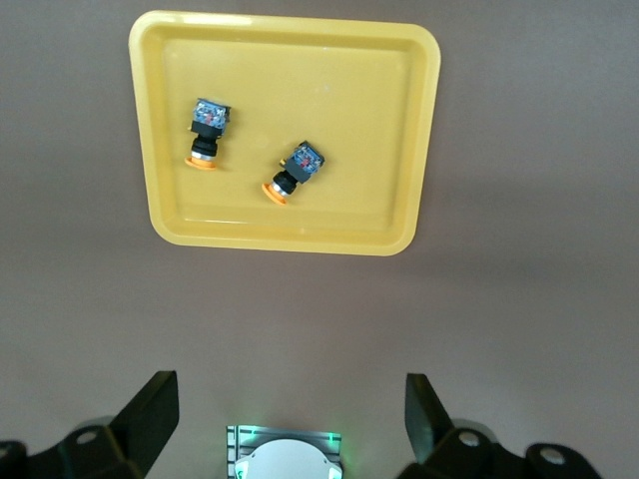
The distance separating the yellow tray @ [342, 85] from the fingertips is 37.4 centimeters.
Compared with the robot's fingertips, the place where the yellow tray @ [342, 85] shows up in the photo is higher.
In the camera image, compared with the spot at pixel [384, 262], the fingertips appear lower.
